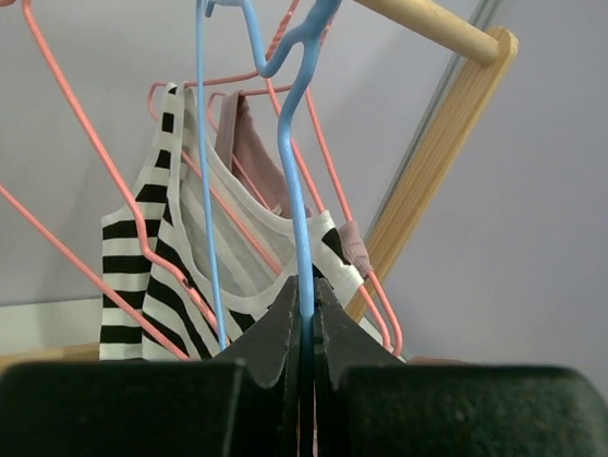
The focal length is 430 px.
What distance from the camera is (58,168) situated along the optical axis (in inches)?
22.64

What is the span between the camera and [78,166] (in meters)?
0.588

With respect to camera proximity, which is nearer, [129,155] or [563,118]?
[129,155]

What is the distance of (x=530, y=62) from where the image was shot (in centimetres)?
76.9

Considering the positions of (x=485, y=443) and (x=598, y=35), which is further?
(x=598, y=35)

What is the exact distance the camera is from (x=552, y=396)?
0.031m

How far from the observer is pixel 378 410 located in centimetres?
3.1

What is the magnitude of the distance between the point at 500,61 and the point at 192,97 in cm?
32.2

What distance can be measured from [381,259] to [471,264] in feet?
1.215

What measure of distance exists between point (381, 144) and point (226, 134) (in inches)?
19.82

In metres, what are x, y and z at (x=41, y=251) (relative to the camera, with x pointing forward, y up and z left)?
(0.627, -0.034, 0.383)

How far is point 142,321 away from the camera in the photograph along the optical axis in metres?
0.436

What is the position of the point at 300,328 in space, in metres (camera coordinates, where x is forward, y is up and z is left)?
(0.101, -0.024, 0.001)

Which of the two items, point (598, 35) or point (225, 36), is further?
point (598, 35)

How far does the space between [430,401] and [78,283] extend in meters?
0.758

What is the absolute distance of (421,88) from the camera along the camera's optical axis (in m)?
0.864

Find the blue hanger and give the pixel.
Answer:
[294, 190]

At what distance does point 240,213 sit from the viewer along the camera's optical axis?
1.167 ft
